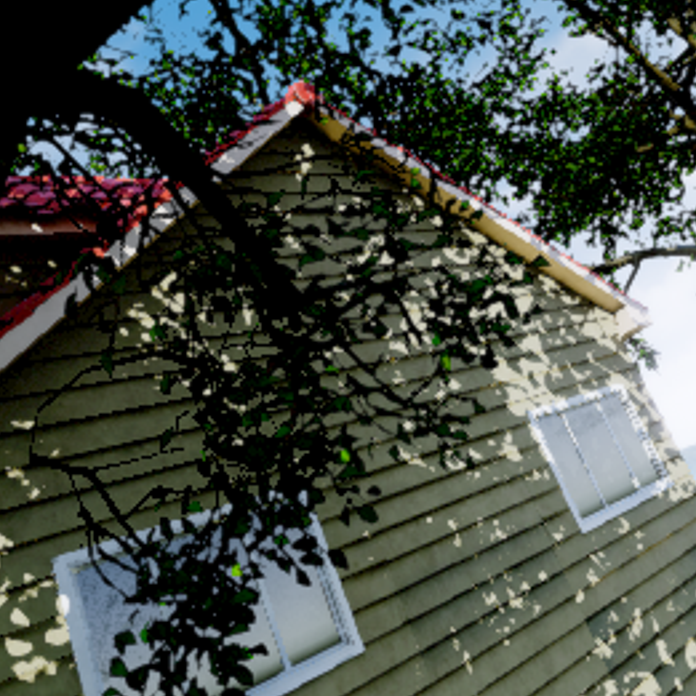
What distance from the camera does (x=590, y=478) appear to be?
968 centimetres

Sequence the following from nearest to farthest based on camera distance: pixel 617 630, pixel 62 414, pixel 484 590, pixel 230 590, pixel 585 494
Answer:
1. pixel 230 590
2. pixel 62 414
3. pixel 484 590
4. pixel 617 630
5. pixel 585 494

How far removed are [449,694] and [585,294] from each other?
5547 millimetres

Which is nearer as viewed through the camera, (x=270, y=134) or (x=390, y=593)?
(x=390, y=593)

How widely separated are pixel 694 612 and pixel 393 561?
160 inches

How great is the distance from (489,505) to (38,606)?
4066 mm

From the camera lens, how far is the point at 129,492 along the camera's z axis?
6.85 metres

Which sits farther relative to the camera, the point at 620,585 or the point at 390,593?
the point at 620,585

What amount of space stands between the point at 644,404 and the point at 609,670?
11.6 feet

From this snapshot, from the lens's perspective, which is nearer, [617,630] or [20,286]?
[20,286]

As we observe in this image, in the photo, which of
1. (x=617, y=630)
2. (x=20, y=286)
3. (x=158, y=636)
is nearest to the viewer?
(x=158, y=636)

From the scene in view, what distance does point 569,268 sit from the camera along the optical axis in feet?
35.5

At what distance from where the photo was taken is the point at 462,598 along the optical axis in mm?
7989

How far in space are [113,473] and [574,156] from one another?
20.4m

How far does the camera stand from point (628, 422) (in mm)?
10563

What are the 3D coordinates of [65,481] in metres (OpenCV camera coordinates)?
(-1.84, 0.83, 6.65)

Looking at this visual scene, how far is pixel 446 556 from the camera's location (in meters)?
8.09

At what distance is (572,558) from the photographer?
29.2 ft

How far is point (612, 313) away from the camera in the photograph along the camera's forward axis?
1135 cm

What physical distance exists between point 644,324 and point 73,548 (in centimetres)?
763

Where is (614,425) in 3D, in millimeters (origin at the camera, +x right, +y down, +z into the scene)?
(3338, 930, 10388)

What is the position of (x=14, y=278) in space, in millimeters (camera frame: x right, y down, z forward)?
(-2586, -646, 7606)

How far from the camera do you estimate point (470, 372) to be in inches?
368
